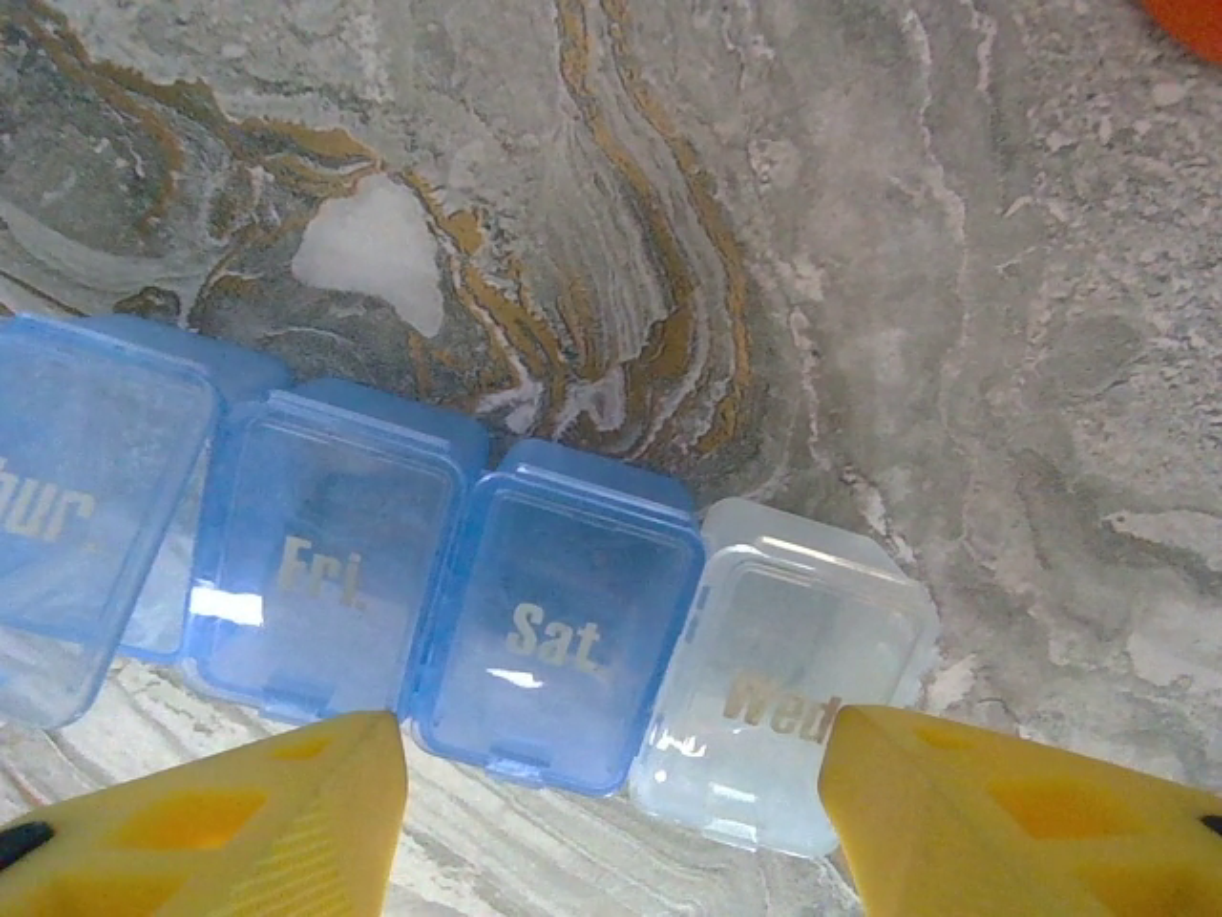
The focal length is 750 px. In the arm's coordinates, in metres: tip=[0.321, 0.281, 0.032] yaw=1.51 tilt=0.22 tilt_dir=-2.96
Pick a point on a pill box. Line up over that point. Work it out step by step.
Pill box: at (808, 625)
Spot straight below the gripper: (622, 741)
Offset right in the picture ≈ 0.023 m
Offset up in the picture ≈ 0.015 m
Picture right, in the arm's axes = (cos(yaw), sin(yaw)) = (cos(1.51), sin(1.51)) = (0.061, 0.998)
Picture up, in the arm's axes = (-sin(yaw), cos(yaw)) = (-0.998, 0.061)
Move = offset right * picture right + offset up * picture up = 0.023 * (0.061, 0.998) + 0.015 * (-0.998, 0.061) = (-0.014, 0.024) m
Goal = tip + move = (0.321, 0.281) + (-0.014, 0.024) = (0.307, 0.305) m
Distance to move = sqrt((-0.014)^2 + 0.024^2) = 0.028 m
Lined up before the move (within 0.02 m)? 0.028 >= 0.02, so no
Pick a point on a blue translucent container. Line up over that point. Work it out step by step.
Blue translucent container: at (340, 478)
Spot straight below the gripper: (622, 741)
Offset right in the picture ≈ -0.031 m
Offset up in the picture ≈ 0.035 m
Picture right, in the arm's axes = (cos(yaw), sin(yaw)) = (cos(1.51), sin(1.51)) = (0.061, 0.998)
Picture up, in the arm's axes = (-sin(yaw), cos(yaw)) = (-0.998, 0.061)
Move = offset right * picture right + offset up * picture up = -0.031 * (0.061, 0.998) + 0.035 * (-0.998, 0.061) = (-0.037, -0.029) m
Goal = tip + move = (0.321, 0.281) + (-0.037, -0.029) = (0.284, 0.252) m
Distance to move = sqrt((-0.037)^2 + (-0.029)^2) = 0.047 m
Lined up before the move (within 0.02 m)? 0.047 >= 0.02, so no
